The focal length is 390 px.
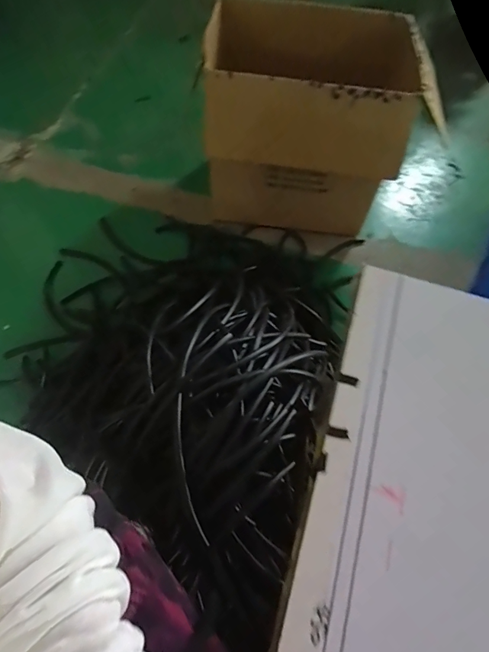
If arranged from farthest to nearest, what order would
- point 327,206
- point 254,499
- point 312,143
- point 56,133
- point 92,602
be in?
1. point 56,133
2. point 327,206
3. point 312,143
4. point 254,499
5. point 92,602

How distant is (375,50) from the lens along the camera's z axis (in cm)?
117.3

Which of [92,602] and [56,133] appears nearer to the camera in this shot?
[92,602]

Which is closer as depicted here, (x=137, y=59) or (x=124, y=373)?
(x=124, y=373)

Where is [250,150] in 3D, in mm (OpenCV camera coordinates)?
(15, -474, 1068)

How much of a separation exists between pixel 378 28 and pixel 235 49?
1.338 ft

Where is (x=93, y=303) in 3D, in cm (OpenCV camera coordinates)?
(-44.8, -6.5, 116.9)

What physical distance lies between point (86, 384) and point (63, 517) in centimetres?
78.0

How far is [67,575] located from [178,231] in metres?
1.141

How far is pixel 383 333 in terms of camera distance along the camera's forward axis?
38.2 cm

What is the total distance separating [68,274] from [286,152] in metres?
0.744

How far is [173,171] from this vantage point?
1.618m

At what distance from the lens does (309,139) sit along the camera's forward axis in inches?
40.31

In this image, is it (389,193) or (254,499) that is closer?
(254,499)

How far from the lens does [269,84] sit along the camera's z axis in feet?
2.985

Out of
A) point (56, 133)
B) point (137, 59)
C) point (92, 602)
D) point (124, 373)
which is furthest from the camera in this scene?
point (137, 59)

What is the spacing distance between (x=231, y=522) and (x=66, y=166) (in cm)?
137.6

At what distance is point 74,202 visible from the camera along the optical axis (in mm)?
1372

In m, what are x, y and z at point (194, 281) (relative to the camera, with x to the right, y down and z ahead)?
(-0.149, -0.132, 1.167)

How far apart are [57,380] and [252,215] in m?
0.777

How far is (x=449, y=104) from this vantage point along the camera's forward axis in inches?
70.07

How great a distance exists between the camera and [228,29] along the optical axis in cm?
107.8

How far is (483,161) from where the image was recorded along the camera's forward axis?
61.02 inches
